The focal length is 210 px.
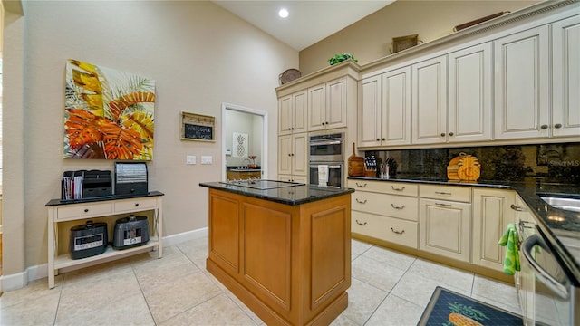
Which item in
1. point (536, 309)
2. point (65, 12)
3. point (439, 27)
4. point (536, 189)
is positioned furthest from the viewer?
point (439, 27)

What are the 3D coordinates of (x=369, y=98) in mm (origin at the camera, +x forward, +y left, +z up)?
(3221, -1211, 989)

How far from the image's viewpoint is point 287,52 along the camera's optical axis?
14.6 feet

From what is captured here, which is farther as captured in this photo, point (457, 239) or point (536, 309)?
point (457, 239)

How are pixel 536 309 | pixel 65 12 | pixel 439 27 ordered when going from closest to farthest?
pixel 536 309
pixel 65 12
pixel 439 27

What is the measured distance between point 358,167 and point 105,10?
146 inches

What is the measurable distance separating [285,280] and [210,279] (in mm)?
1056

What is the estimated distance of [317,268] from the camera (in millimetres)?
1428

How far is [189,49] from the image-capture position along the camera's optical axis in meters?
3.08

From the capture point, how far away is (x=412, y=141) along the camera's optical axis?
2.83 m

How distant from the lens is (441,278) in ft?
6.77

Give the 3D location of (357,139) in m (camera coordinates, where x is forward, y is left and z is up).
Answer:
(3.33, -1.07, 0.38)

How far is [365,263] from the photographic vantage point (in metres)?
2.40

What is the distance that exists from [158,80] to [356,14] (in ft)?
10.8

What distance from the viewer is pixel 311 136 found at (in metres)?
3.72

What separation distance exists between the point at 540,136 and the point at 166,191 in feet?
13.9

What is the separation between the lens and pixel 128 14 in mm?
2562

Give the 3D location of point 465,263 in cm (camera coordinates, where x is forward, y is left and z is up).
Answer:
(220, -183, -105)

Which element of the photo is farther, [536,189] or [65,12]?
[65,12]

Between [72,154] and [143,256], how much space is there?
1365 millimetres

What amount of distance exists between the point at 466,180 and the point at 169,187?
3.69 m

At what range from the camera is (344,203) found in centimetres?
168

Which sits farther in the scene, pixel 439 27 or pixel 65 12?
pixel 439 27
